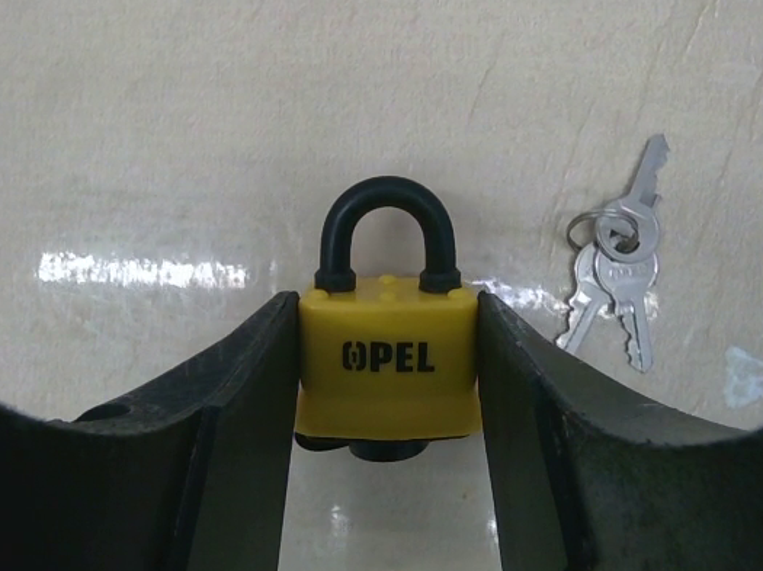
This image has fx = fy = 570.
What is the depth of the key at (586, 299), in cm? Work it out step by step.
Real size ~ 1.1 cm
Endpoints: (571, 296), (608, 305)
Size in the image = sqrt((608 - 571)**2 + (305 - 296)**2) = 38 px
Distance from the camera = focal length * real size / size in the image = 570 * 1.1 / 38 = 16.5 cm
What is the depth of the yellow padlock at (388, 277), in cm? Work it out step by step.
Real size ~ 6.2 cm
Endpoints: (388, 177), (388, 440)
Size in the image = 440 - 177 = 263 px
Distance from the camera = focal length * real size / size in the image = 570 * 6.2 / 263 = 13.4 cm
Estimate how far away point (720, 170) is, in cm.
17.0
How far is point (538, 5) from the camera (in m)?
0.174
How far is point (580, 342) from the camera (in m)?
0.168
